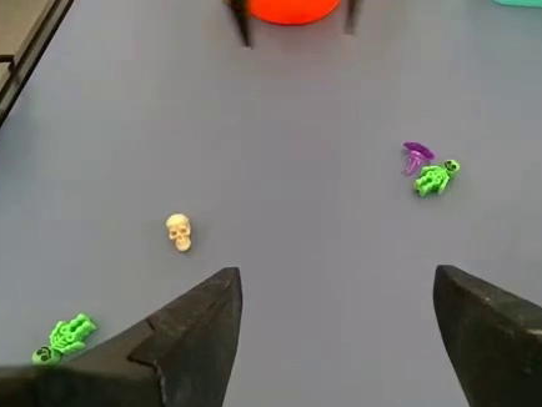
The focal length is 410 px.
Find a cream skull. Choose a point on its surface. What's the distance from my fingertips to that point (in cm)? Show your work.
Where the fingertips would meet: at (339, 292), depth ≈ 10.9 cm
Cream skull: at (177, 224), depth ≈ 25.8 cm
Ahead = object depth - fingertip depth = 25.8 - 10.9 = 14.9 cm
Right of the fingertips ≈ -8.8 cm
Down from the fingertips ≈ -1.8 cm
Straight-line distance = sqrt(ahead^2 + right^2 + down^2) = sqrt(14.9^2 + (-8.8)^2 + (-1.8)^2) = 17.4 cm
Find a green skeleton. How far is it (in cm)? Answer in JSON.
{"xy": [435, 175], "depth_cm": 27.5}
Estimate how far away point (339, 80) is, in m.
0.330
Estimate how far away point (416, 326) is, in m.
0.240
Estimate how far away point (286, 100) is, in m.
0.321
